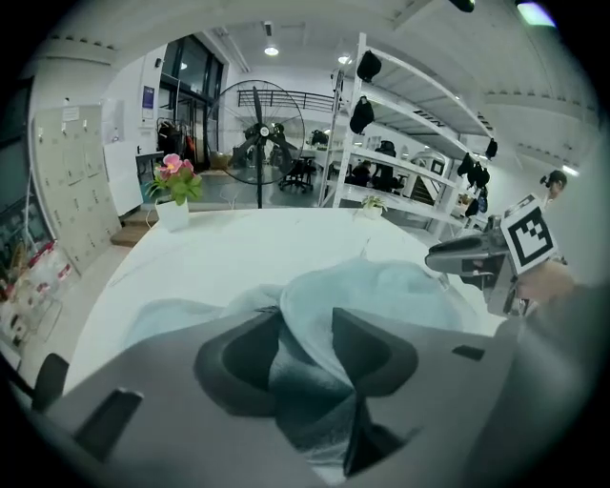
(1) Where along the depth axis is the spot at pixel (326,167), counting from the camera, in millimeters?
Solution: 1486
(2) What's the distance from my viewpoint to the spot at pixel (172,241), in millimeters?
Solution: 224
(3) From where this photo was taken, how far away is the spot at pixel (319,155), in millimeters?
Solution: 2051
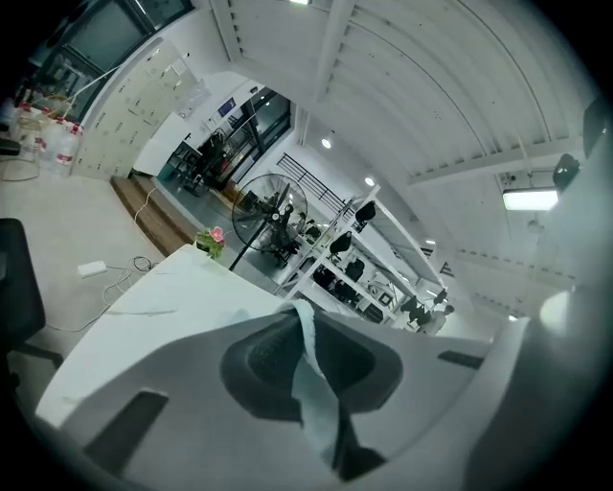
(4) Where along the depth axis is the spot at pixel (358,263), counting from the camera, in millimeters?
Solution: 2883
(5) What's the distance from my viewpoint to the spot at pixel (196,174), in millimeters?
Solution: 2962
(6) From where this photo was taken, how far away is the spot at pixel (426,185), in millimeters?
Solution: 1641
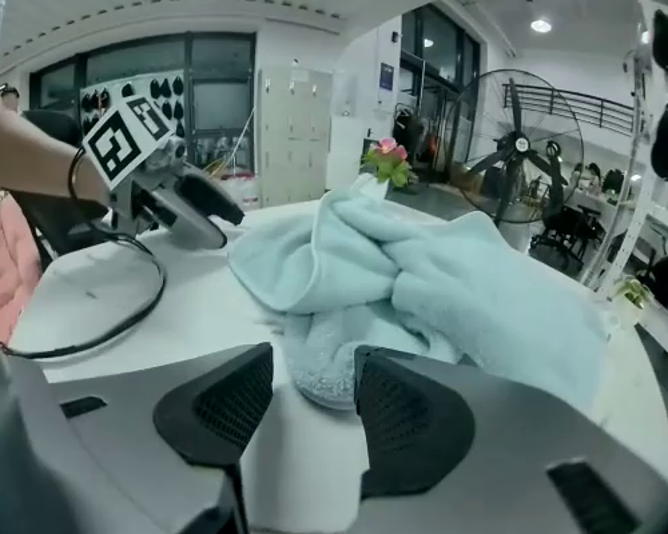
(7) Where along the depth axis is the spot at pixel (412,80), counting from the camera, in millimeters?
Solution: 3029
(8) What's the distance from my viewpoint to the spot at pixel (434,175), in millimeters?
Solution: 4483
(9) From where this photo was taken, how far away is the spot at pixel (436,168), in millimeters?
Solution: 4441
